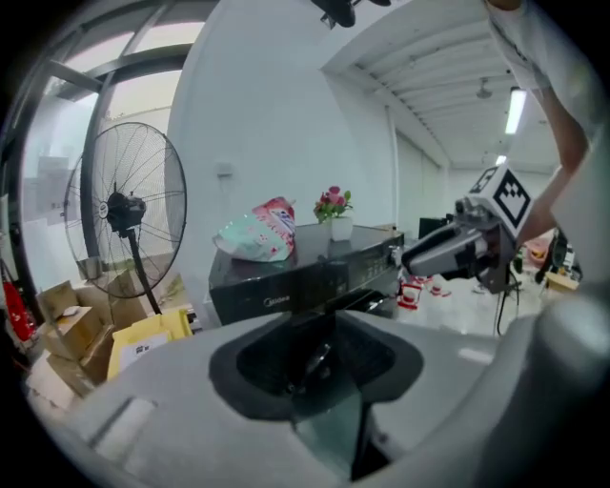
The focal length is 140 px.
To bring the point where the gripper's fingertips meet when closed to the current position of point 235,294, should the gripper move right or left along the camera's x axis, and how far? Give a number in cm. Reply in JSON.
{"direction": "left", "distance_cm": 12.7}

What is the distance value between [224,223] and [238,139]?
21.08 inches

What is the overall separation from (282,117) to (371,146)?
1.012 m

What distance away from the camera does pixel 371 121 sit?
1275 mm

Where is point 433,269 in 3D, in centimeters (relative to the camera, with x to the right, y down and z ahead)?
(15.7, 3.4, 14.8)

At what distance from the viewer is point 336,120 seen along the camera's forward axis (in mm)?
1041

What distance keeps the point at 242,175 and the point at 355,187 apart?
0.980m

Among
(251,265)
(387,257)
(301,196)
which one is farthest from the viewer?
(301,196)

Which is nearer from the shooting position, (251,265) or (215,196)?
(251,265)

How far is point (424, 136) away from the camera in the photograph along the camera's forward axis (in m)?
2.071

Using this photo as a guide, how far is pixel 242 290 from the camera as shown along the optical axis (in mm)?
214

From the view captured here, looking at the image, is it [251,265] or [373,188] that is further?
[373,188]

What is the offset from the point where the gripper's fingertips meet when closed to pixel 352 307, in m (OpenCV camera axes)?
(0.099, 0.110, 0.227)

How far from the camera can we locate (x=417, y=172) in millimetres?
2361

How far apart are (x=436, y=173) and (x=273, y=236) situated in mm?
5081

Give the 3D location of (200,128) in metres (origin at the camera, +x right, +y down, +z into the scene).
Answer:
(-0.650, -0.685, 0.595)

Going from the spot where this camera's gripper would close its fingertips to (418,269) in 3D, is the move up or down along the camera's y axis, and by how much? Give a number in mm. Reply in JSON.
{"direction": "up", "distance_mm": 19}

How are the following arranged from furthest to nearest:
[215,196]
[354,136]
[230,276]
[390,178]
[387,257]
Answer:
[390,178]
[354,136]
[215,196]
[387,257]
[230,276]

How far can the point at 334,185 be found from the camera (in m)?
1.147

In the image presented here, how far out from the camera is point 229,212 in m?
0.799

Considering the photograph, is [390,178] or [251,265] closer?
[251,265]

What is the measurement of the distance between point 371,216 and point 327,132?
945 millimetres

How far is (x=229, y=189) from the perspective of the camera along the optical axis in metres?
0.774

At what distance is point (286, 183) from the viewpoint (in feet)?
3.085

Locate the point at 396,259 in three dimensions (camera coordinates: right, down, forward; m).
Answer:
(0.268, 0.052, 0.401)

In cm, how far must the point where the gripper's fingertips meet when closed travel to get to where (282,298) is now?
15.5

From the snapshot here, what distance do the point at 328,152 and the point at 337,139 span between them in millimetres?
185
